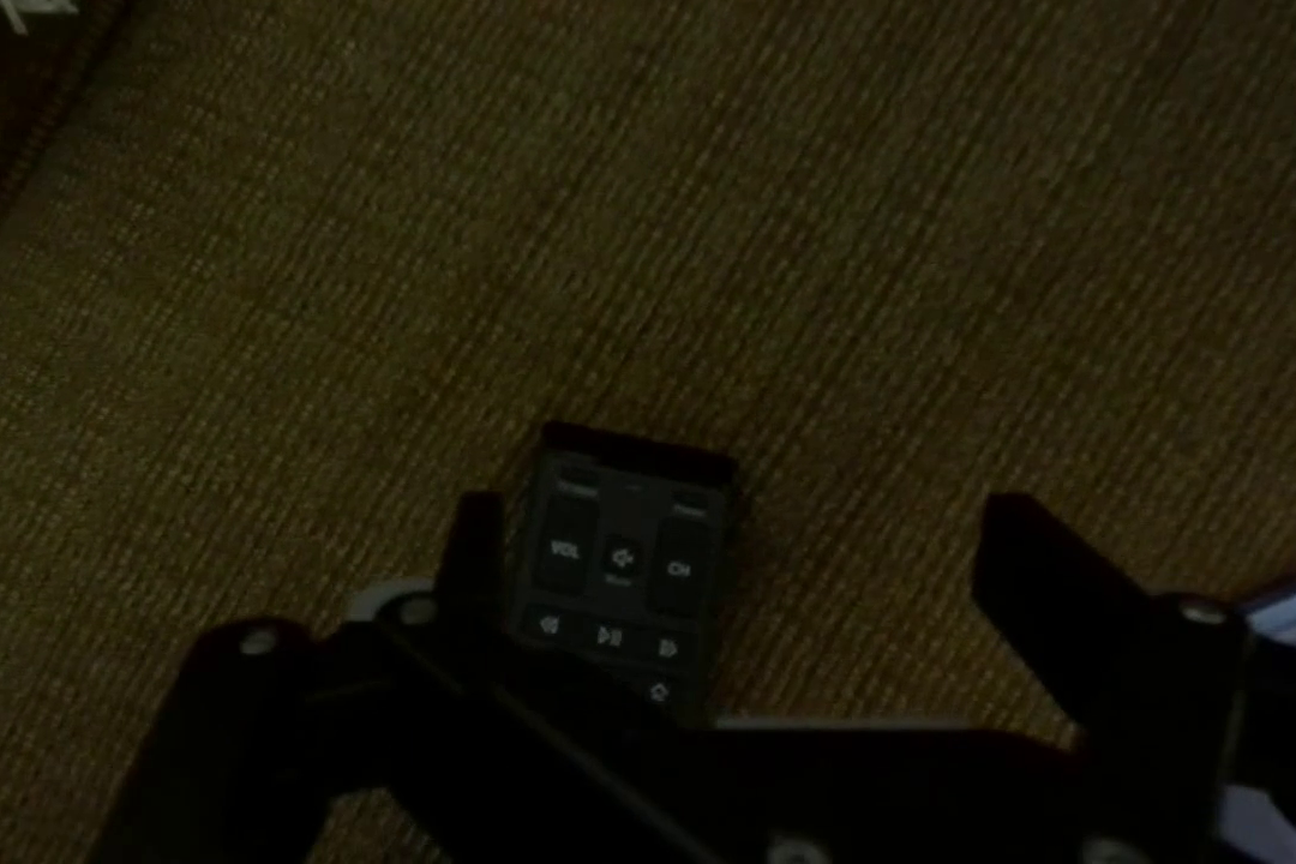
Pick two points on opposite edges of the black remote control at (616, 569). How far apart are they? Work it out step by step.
Real span ≈ 4.4 cm
Edges: (520, 551), (720, 590)
Apparent span = √((720 - 520)² + (590 - 551)²) = 204 px
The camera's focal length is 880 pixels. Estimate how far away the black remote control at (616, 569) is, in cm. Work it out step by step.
Depth = focal length × real span / apparent span = 880 × 4.4 / 204 = 19.0 cm
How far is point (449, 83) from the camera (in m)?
0.212
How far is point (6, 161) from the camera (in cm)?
24.1
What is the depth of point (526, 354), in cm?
20.7
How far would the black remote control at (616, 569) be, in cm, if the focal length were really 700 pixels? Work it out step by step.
Depth = focal length × real span / apparent span = 700 × 4.4 / 204 = 15.1 cm
